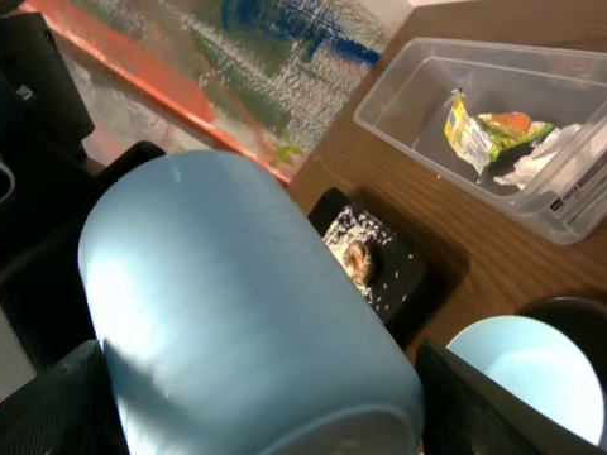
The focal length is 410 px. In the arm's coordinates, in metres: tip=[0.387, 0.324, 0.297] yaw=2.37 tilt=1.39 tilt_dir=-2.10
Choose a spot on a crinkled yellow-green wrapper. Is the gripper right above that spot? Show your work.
Crinkled yellow-green wrapper: at (486, 133)
Where the gripper would land: (264, 375)
Offset right in the image ≈ 0.038 m
Offset up in the image ≈ 0.337 m
Image right, in the arm's axes = (cos(yaw), sin(yaw)) = (cos(2.37), sin(2.37)) = (-0.717, 0.697)
Image up, in the arm's axes = (-sin(yaw), cos(yaw)) = (-0.697, -0.717)
Move = offset right × image right + offset up × image up = 0.038 × (-0.717, 0.697) + 0.337 × (-0.697, -0.717) = (-0.262, -0.215) m
Goal = tip + move = (0.387, 0.324) + (-0.262, -0.215) = (0.125, 0.109) m
Distance to move = √((-0.262)² + (-0.215)²) = 0.339 m
Lined up (within 0.02 m)? 0.339 ≥ 0.02, so no
